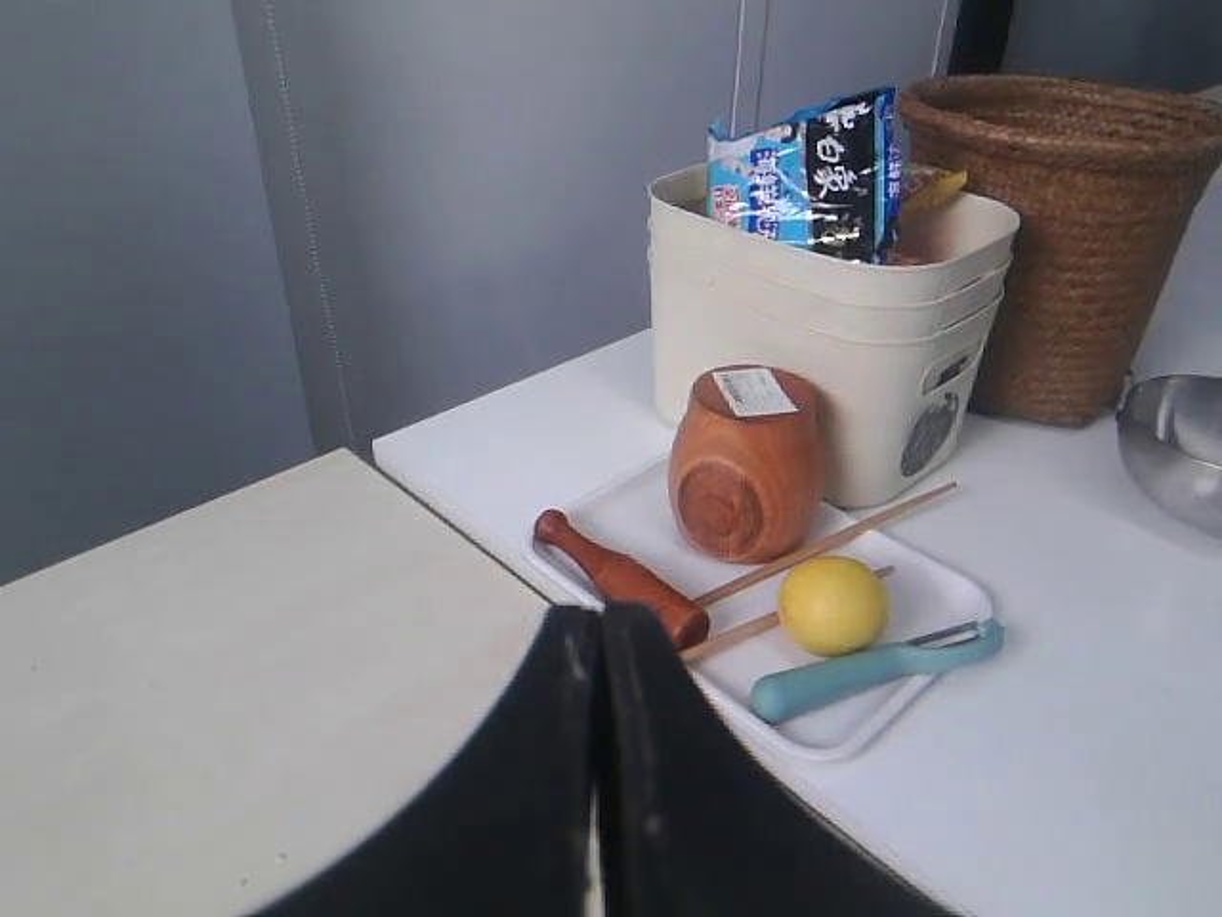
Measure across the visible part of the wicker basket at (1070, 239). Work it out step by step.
True span ~ 29.5 cm
Edge pixels: (1060, 79), (1060, 426)
Span in the image = 426 - 79 = 347 px
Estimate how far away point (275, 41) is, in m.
0.907
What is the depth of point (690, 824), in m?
0.071
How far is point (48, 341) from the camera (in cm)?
85.8
